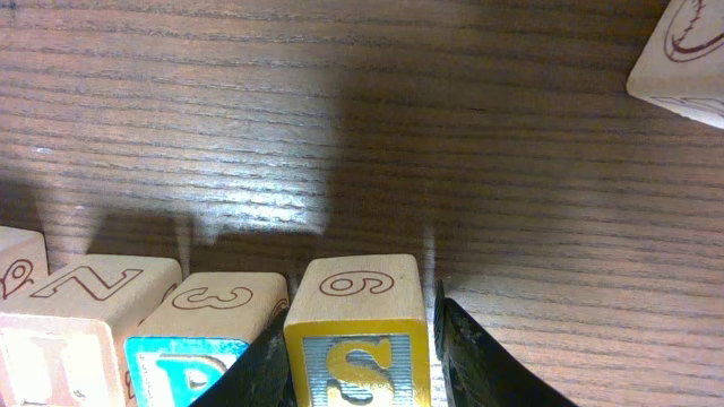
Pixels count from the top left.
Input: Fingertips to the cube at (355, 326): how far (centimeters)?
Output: 2cm.
